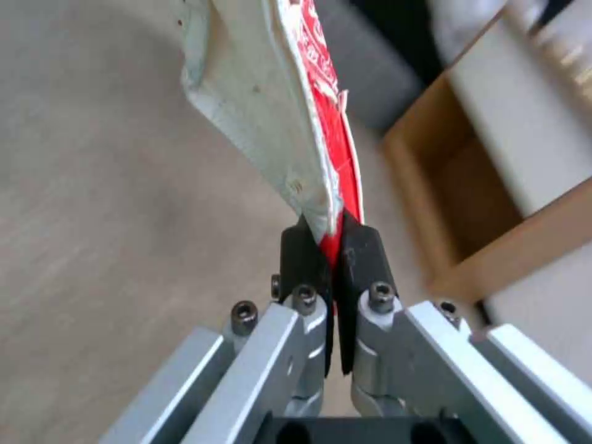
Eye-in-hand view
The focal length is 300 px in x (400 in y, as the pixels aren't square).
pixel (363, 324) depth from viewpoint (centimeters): 9.0
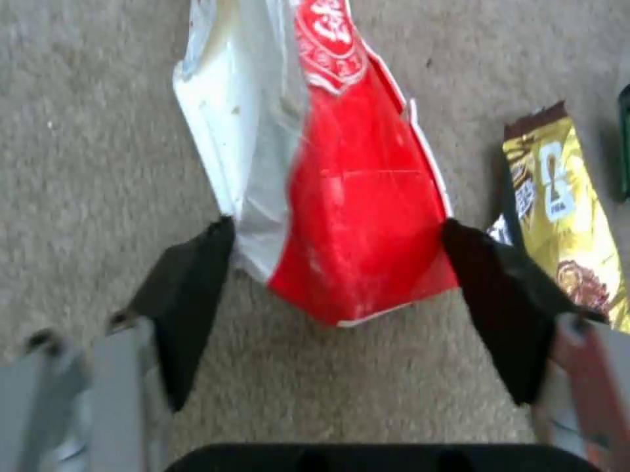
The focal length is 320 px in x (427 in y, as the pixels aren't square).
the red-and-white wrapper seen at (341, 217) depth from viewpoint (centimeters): 11.1
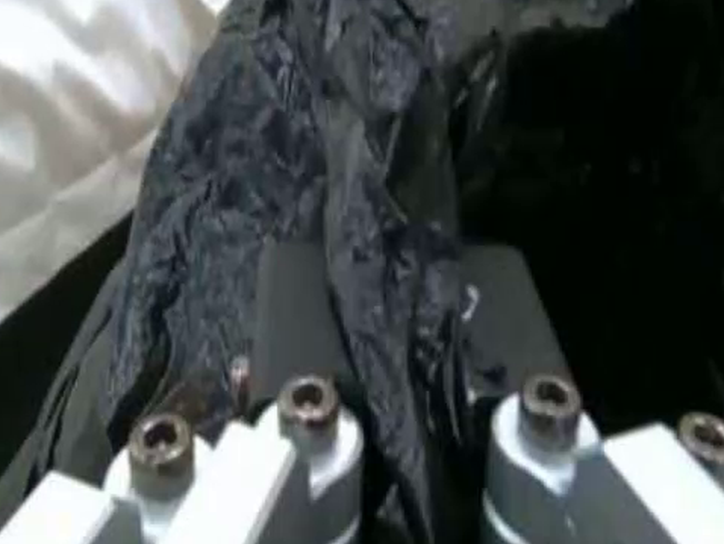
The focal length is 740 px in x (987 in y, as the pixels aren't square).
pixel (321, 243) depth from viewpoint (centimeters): 12.2
